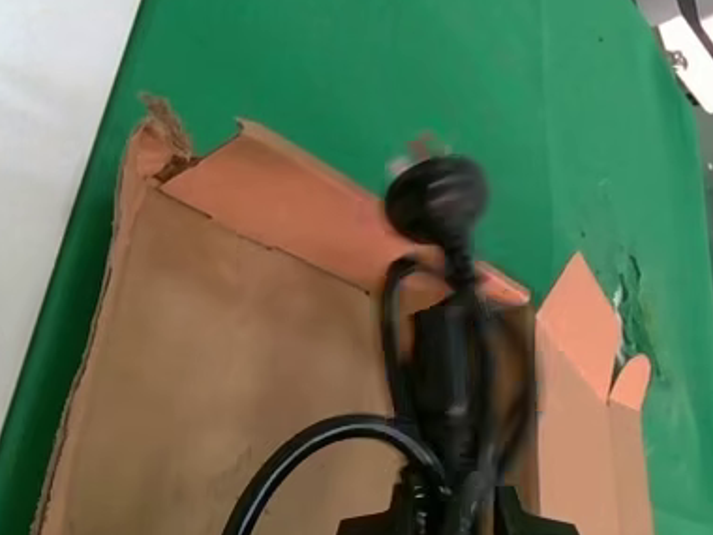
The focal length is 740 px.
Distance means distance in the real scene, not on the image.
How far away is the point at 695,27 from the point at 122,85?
2775mm

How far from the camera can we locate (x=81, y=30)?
10.61 inches

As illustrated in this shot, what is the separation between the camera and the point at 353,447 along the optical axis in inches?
12.15

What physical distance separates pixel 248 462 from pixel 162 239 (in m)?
0.085

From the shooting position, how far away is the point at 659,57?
2.574ft

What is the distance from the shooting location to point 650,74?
29.32 inches

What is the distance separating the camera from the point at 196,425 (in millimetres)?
258

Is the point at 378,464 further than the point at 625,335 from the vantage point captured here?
No

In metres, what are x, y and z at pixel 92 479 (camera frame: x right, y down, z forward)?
(-0.078, 0.063, 0.228)

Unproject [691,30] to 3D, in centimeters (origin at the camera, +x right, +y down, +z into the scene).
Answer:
(121.6, -86.0, 253.9)

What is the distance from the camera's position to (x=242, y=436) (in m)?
0.271

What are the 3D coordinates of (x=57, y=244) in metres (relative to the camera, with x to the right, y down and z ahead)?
(-0.095, -0.007, 0.244)

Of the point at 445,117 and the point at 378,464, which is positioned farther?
the point at 445,117

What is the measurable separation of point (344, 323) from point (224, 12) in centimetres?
14.6

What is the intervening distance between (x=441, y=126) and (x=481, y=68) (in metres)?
0.080

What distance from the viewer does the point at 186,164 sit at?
0.253 meters

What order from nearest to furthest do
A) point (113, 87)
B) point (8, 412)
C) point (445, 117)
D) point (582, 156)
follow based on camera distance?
point (8, 412), point (113, 87), point (445, 117), point (582, 156)

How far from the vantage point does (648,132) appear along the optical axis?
0.688 m

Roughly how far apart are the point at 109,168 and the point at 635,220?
1.542ft

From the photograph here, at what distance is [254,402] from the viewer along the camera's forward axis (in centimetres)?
27.8

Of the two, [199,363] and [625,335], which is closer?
[199,363]

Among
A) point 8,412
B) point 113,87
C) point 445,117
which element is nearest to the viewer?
point 8,412

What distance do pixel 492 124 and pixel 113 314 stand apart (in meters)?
0.300
